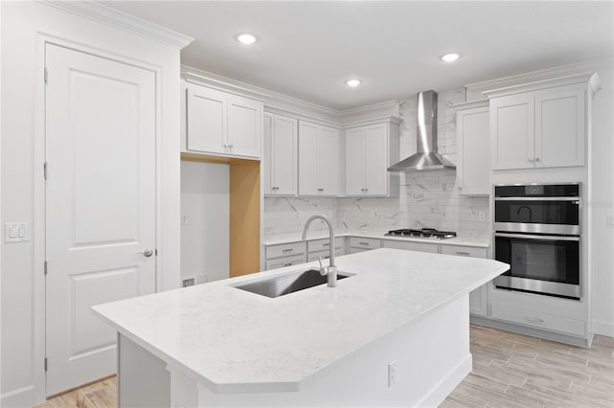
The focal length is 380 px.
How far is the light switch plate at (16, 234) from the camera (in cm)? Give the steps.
Opposite edges: (3, 233), (29, 233)
Actual size ≈ 16.2 cm
Size in the image = 29 - 3 = 26 px
Depth = focal length * actual size / size in the image = 380 * 16.2 / 26 = 236.8 cm
